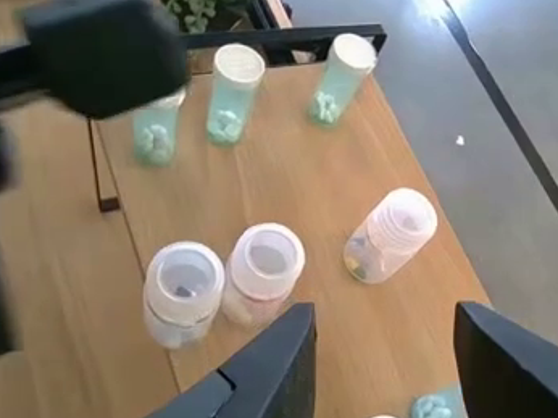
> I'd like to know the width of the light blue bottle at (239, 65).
2.2 cm.
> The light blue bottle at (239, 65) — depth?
27.4 cm.
